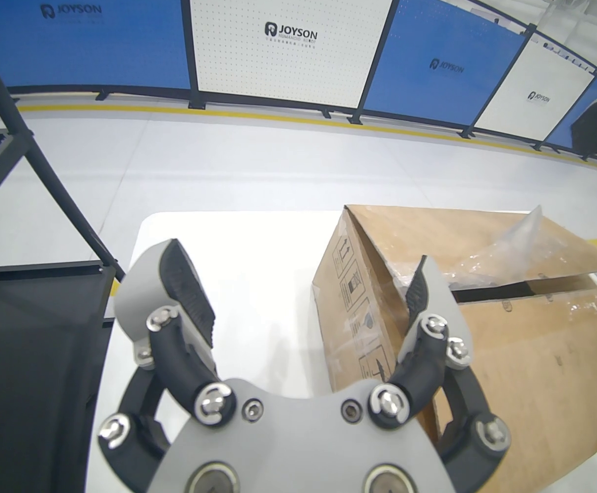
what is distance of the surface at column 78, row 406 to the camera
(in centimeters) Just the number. 39.8
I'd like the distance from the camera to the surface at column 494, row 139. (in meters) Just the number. 2.823
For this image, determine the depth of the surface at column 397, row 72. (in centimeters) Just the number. 203.4
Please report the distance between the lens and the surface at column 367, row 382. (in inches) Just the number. 2.4
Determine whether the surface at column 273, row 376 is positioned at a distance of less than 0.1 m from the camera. no
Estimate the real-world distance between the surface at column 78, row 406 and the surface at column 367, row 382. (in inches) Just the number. 23.4
